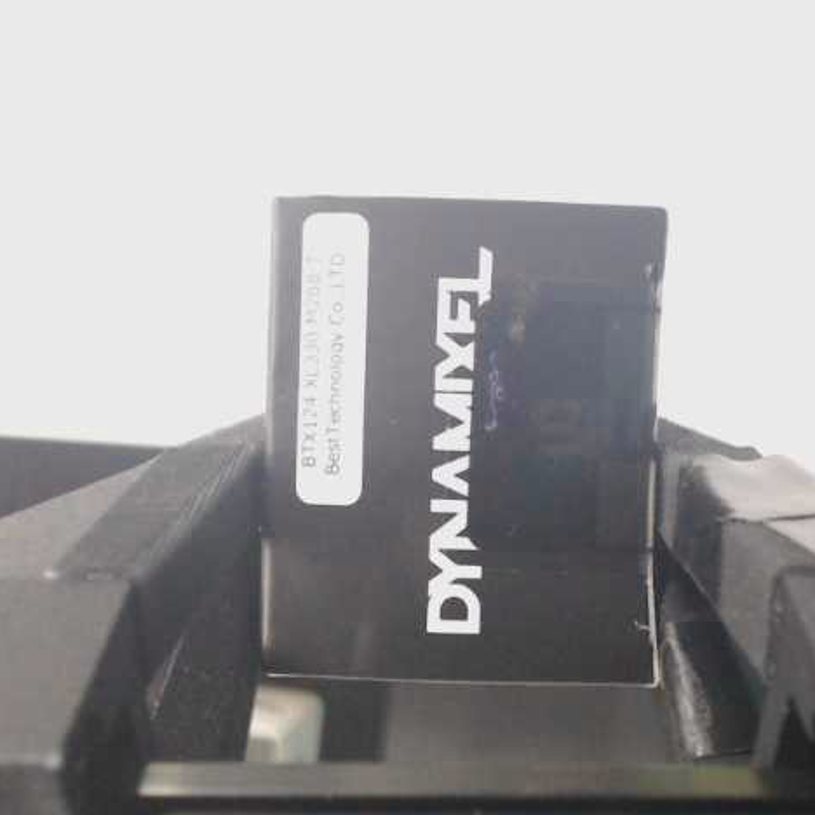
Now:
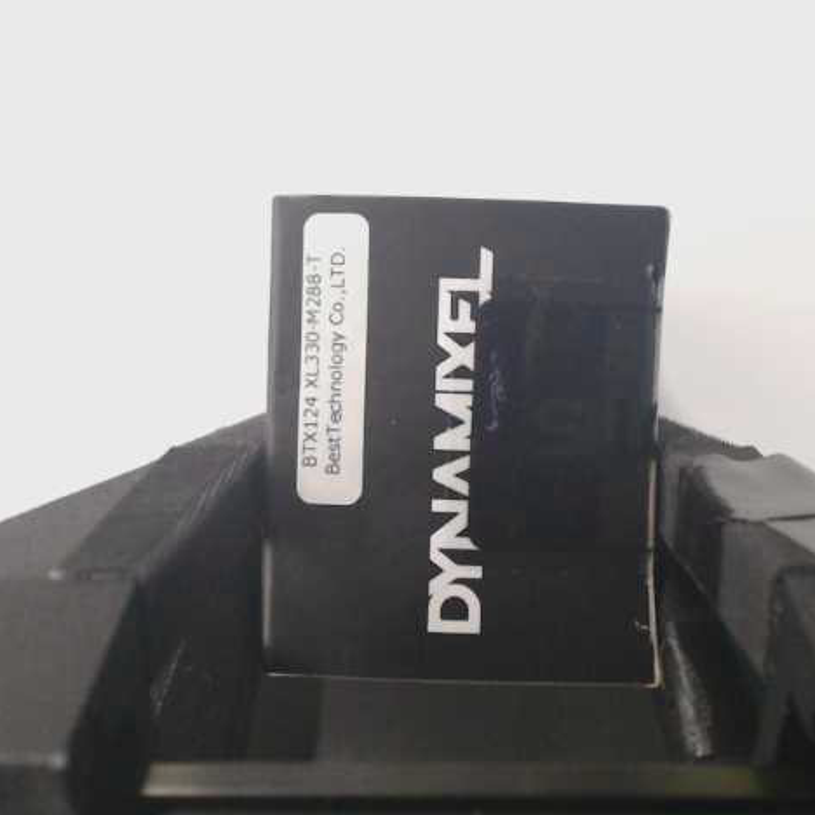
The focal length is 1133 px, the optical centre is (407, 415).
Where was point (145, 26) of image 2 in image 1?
out of view
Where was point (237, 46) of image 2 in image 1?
out of view
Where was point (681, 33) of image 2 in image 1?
out of view
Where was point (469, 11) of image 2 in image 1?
out of view
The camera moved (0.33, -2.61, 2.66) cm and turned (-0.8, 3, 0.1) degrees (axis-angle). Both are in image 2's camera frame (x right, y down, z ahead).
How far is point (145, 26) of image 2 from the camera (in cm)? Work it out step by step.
In image 1: out of view, so can't triangulate
Estimated depth ≈ 20.2 cm
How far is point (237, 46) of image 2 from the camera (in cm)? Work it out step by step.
In image 1: out of view, so can't triangulate
Estimated depth ≈ 20.1 cm
